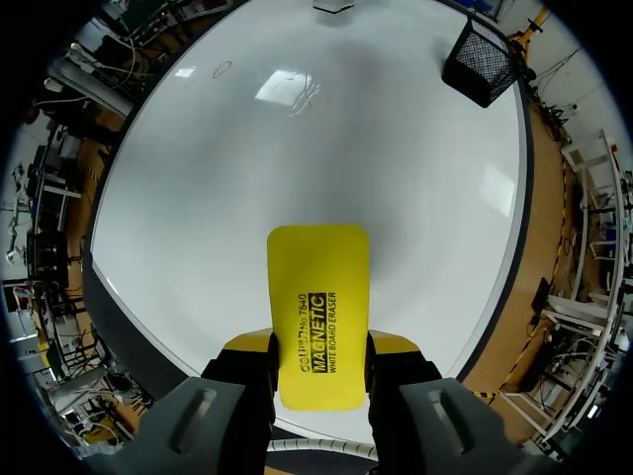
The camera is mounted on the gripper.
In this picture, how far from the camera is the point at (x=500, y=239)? 0.163 m
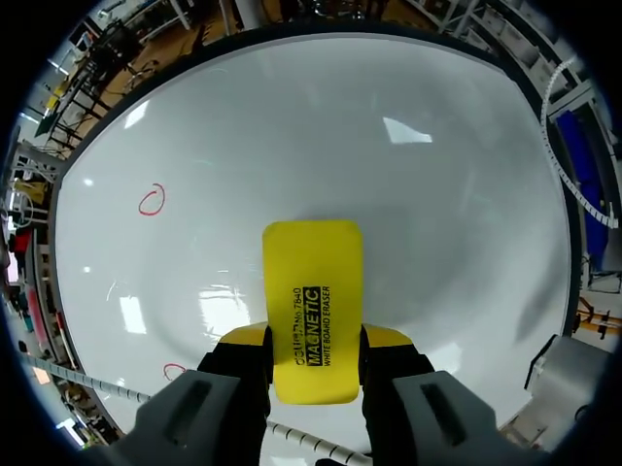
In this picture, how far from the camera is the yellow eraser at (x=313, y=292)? 0.091 m
